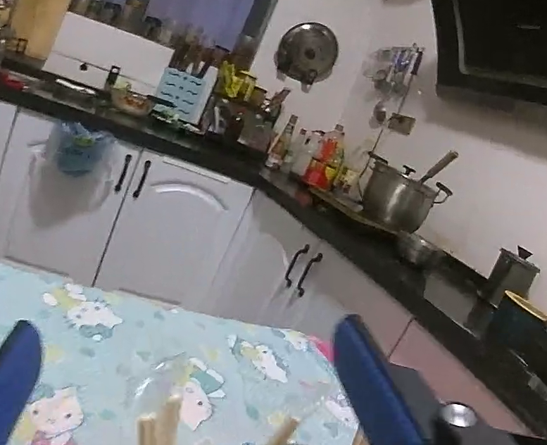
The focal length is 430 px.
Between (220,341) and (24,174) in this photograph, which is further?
(24,174)

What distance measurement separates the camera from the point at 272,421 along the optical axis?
509mm

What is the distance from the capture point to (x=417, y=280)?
890mm

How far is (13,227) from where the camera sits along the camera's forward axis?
3.938ft

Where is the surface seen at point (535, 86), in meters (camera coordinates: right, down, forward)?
(0.830, -0.398, 1.115)

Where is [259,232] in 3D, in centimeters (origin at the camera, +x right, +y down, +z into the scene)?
(-4.5, 3.0, 140.2)

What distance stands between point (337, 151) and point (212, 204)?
0.606 metres

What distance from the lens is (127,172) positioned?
1.291 meters

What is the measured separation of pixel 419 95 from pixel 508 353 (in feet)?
4.299

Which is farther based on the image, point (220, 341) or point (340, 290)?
point (340, 290)

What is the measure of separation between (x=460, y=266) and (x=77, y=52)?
166.7cm

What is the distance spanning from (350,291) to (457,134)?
0.880 m

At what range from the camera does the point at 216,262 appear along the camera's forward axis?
4.980 ft

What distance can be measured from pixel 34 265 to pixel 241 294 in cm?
69.6

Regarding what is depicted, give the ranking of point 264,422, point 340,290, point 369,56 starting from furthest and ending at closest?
point 369,56, point 340,290, point 264,422

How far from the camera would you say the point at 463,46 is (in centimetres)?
135.3

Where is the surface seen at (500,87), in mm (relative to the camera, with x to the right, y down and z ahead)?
(771, -428, 1250)

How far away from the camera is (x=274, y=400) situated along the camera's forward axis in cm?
55.5

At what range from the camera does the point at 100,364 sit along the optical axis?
455mm

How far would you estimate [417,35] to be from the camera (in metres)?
1.804

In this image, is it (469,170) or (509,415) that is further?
(469,170)

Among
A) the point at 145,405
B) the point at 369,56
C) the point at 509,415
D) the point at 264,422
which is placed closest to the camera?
the point at 145,405

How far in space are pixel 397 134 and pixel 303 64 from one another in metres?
0.552
